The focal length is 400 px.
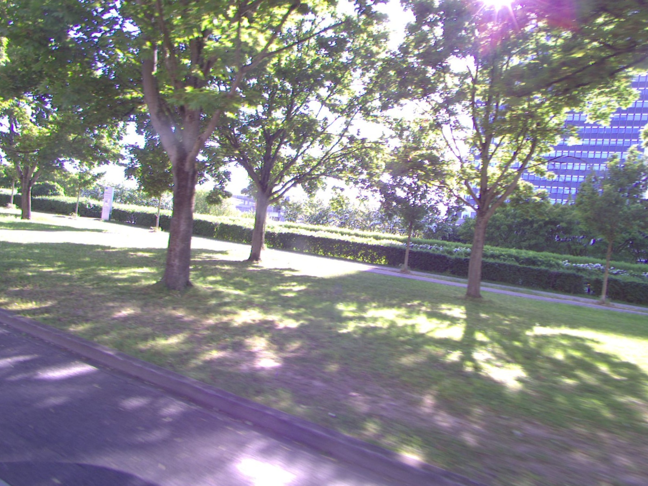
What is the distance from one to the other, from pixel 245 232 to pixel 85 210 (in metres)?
22.0

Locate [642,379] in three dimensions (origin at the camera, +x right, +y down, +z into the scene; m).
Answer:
(4.86, 2.00, 5.77)

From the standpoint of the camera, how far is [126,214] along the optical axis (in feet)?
128

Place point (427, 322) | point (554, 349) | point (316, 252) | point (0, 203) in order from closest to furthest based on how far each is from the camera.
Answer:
point (554, 349), point (427, 322), point (316, 252), point (0, 203)

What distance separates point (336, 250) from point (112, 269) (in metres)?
19.2

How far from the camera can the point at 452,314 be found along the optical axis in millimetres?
10310

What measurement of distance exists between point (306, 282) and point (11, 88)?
29.2 feet

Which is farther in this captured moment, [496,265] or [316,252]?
[316,252]

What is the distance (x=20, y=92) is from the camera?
9305mm

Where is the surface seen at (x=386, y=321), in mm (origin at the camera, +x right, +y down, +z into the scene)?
(1296, 1562, 8115)

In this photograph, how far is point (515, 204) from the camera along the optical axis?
18.2 meters

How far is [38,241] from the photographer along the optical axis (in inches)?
645

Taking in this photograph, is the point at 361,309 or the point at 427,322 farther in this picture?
the point at 361,309

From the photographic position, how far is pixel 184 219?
838 cm

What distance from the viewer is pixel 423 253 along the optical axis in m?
26.5

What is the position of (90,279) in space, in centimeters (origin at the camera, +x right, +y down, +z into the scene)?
(-507, 77, 899)

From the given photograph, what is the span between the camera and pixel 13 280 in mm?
7827

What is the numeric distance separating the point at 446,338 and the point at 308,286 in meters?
6.34

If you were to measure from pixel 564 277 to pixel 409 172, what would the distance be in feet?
54.5

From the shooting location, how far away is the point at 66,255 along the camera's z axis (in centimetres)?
1318

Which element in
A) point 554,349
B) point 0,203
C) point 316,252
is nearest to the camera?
point 554,349

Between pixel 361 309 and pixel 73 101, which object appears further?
pixel 361 309

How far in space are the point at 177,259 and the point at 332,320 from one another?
11.3 feet
